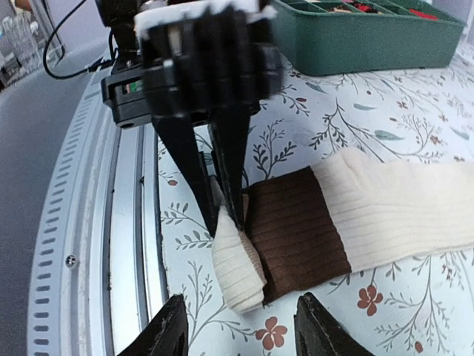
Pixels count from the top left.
Prompt: For alignment with the green organizer located at (323, 42), would you move the gripper left or right? Return JSON.
Response: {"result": "right"}

Prompt: Depth of the green organizer located at (323, 42) from the viewer? Use mm. Return JSON.
Response: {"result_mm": 236}

Prompt: How much do I need to move up or down, in my own frame, to center the gripper on the green organizer located at (323, 42)? Use mm. Return JSON. Positive means down.
Response: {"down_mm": -117}

